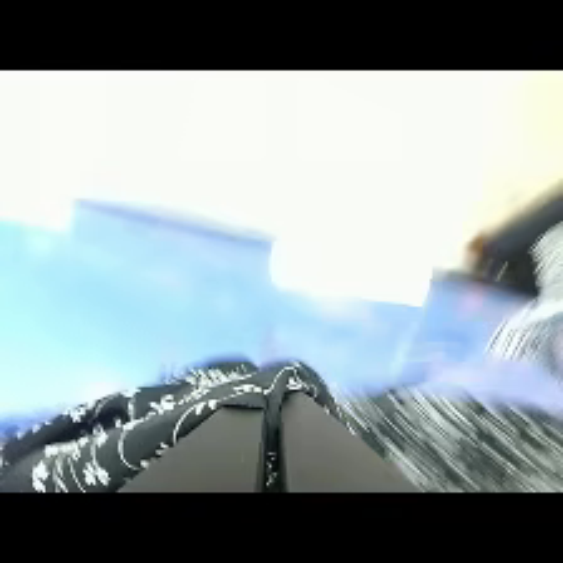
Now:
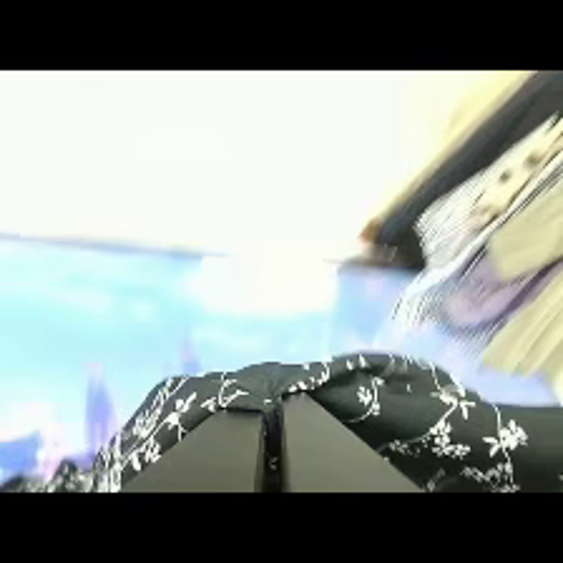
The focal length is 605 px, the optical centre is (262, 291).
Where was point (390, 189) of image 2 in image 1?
[509, 202]
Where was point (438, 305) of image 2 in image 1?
[544, 342]
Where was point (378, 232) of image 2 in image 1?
[487, 245]
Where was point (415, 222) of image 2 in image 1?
[533, 245]
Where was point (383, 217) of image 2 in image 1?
[495, 230]
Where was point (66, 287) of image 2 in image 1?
[147, 270]
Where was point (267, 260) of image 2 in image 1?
[361, 262]
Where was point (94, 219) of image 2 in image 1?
[183, 197]
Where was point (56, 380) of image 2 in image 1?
[126, 375]
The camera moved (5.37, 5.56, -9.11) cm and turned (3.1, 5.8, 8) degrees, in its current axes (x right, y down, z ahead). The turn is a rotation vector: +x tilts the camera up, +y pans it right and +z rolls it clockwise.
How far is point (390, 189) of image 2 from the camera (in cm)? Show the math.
Match in image 1: (509, 202)
Lens distortion: small
With the camera's turn undone = (509, 202) rotated by (-3.1, -5.8, -8) degrees = (427, 210)
Parallax in x = 427 - 390 = 37 px
Pixels from centre = 427 - 262 = 165 px
Depth = (focal length * move right - pixels from centre * move ahead) / parallax = (605 * 5.37 - 165 * (-9.11)) / 37 = (3248.85 - (-1503.15)) / 37 = 4752 / 37 = 128.4 cm
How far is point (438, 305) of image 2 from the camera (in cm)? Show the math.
Match in image 1: (544, 342)
Lens distortion: small
With the camera's turn undone = (544, 342) rotated by (-3.1, -5.8, -8) degrees = (480, 338)
Parallax in x = 480 - 438 = 42 px
Pixels from centre = 480 - 262 = 218 px
Depth = (focal length * move right - pixels from centre * move ahead) / parallax = (605 * 5.37 - 218 * (-9.11)) / 42 = (3248.85 - (-1985.98)) / 42 = 5234.83 / 42 = 124.6 cm
